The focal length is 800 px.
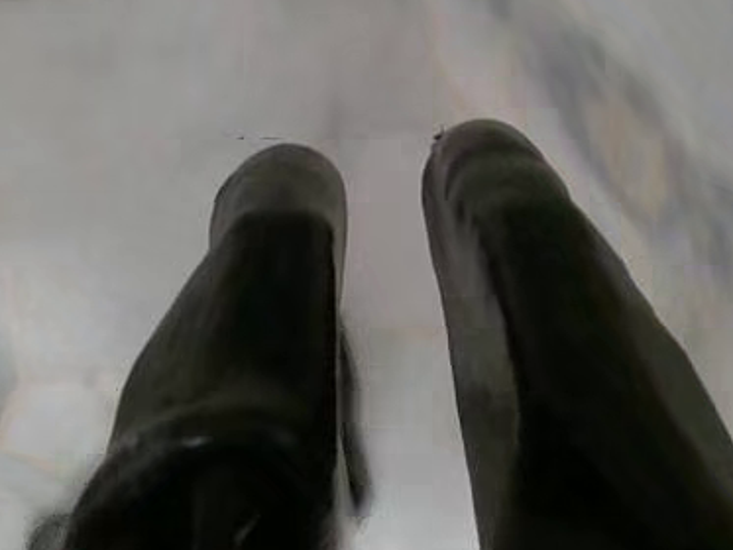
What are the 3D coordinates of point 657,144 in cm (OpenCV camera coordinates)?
(22.6, -10.2, 60.7)

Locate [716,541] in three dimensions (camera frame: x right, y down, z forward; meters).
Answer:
(0.035, 0.026, 0.080)

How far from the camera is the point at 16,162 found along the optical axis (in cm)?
63.3

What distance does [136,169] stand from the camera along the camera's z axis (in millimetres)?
628

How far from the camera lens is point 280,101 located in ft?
2.032

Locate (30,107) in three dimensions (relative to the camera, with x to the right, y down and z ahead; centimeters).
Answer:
(-27.1, -13.6, 62.9)

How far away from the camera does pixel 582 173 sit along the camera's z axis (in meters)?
0.611

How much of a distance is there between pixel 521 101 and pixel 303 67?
0.173 m

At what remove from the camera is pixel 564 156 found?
24.06 inches

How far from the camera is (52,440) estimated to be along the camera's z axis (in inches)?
25.55

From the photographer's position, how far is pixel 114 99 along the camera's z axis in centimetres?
62.5

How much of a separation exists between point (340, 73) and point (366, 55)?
2.4cm

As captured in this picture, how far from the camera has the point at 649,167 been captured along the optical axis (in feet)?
1.995

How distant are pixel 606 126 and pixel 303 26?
250mm

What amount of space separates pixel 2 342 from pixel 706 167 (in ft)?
1.890

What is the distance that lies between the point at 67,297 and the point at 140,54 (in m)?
0.204

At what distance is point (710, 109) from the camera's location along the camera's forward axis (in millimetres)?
603

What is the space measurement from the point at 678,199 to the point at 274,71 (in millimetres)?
331
